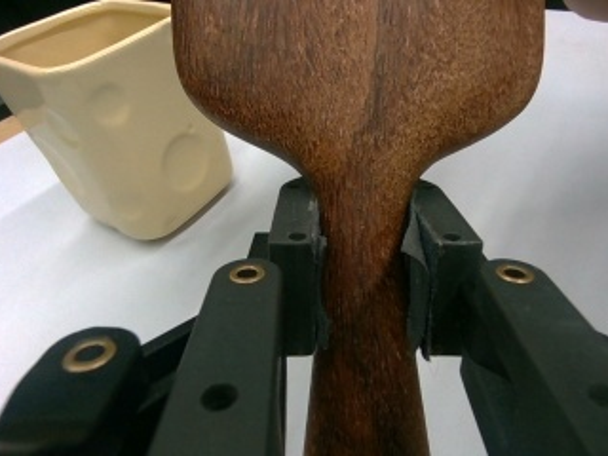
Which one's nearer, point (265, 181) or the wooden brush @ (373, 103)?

The wooden brush @ (373, 103)

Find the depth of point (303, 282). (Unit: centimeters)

Approximately 7.5 centimeters

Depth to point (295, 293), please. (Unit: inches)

Approximately 3.0 inches

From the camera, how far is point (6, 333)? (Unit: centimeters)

Approximately 22.4 centimeters

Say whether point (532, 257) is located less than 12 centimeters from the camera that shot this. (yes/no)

No

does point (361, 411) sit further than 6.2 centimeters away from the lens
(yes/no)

Yes

